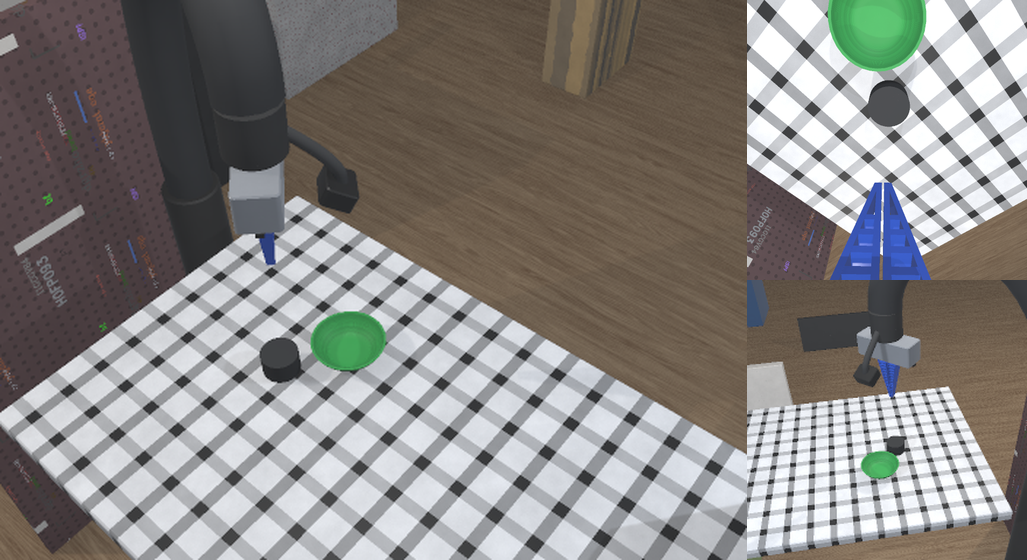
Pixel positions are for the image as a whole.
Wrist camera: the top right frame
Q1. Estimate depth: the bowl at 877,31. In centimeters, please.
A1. 23.4

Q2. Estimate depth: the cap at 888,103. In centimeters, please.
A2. 24.6

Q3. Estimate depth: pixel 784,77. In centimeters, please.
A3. 26.1

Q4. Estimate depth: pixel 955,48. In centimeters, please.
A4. 24.6

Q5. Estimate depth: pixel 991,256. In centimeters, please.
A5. 162.5

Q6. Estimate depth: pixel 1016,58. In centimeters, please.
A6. 25.2

